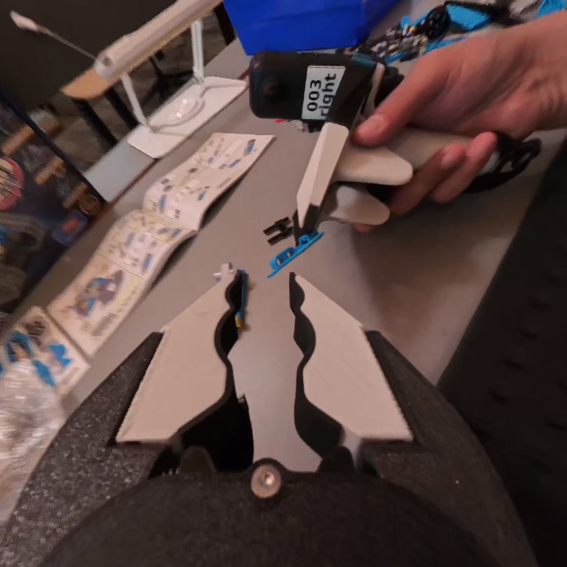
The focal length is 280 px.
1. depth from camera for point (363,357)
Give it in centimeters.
around 8.4 centimeters
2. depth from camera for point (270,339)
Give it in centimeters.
around 23.5 centimeters
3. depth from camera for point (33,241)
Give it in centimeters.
around 37.3 centimeters
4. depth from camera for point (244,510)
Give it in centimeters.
around 4.5 centimeters
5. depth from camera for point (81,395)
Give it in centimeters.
around 26.0 centimeters
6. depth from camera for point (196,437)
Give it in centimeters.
around 6.2 centimeters
